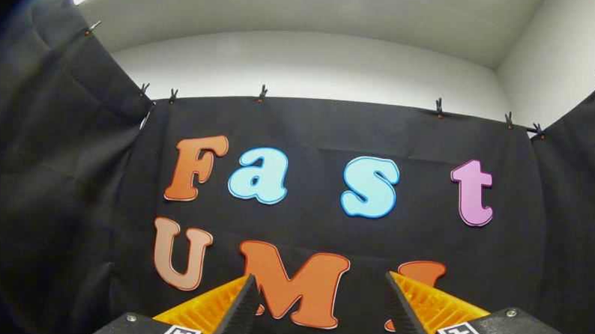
Give me the direct distance from the spot at pixel (157, 269) to the spot at pixel (171, 102). Measure in mm. Format: JSON
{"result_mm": 953}
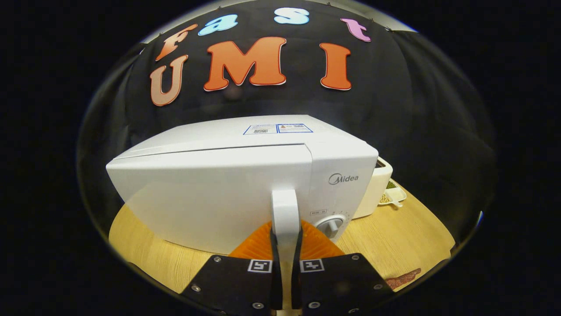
Give me the direct distance from the spot at pixel (285, 230) to the spot at pixel (318, 88). Measure in mm. Format: JSON
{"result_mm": 620}
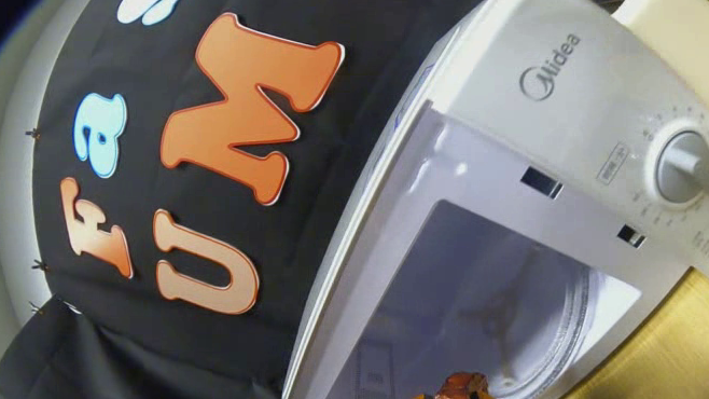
Give me the direct distance from the spot at pixel (666, 212) to the spot at pixel (490, 211). Measure in mm. Format: JSON
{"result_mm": 91}
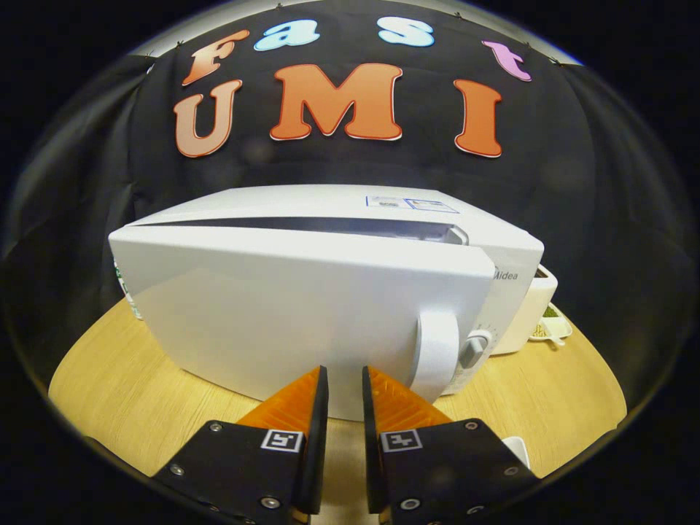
Give me the direct distance from the spot at pixel (485, 171) to the spot at pixel (159, 192). Measure in mm. Format: JSON
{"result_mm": 1119}
